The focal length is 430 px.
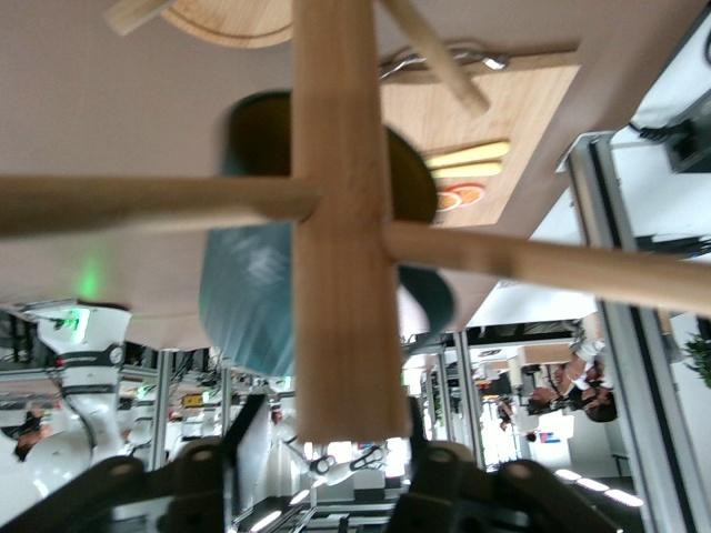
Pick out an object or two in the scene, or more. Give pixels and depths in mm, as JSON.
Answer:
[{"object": "cup", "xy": [250, 278], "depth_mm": 141}]

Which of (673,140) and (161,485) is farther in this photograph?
(673,140)

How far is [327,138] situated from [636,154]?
1.928 feet

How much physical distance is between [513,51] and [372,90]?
32.2 centimetres

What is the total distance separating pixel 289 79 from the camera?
380mm

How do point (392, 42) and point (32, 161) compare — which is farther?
point (32, 161)

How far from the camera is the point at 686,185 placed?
2.095ft

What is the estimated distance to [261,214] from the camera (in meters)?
0.086

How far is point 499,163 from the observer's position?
49.6cm

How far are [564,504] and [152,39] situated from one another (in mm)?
389

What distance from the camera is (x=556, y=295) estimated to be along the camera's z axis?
126.1 cm

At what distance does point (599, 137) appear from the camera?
1.570ft

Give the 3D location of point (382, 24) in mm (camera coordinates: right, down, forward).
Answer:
(18, -191, 332)

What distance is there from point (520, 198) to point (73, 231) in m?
0.634

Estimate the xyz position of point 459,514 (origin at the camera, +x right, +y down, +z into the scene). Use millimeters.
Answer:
(25, 60, 105)

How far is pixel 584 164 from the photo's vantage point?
484 mm

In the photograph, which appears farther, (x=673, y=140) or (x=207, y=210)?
(x=673, y=140)

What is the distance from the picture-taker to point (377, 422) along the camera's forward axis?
82mm
